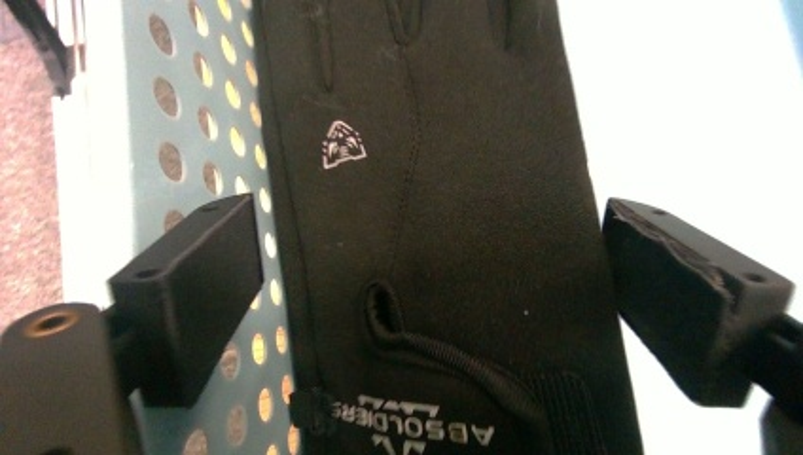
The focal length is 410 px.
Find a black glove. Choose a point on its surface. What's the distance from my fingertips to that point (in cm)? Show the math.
Where the fingertips would meet: pixel (419, 209), depth ≈ 10.8 cm
Black glove: pixel (485, 266), depth ≈ 11.2 cm
Ahead = object depth - fingertip depth = 11.2 - 10.8 = 0.4 cm
Right of the fingertips ≈ 1.8 cm
Down from the fingertips ≈ 1.5 cm
Straight-line distance = √(ahead² + right² + down²) = √(0.4² + 1.8² + 1.5²) = 2.4 cm
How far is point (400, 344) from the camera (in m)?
0.117
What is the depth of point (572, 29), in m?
0.152
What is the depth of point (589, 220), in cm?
10.5
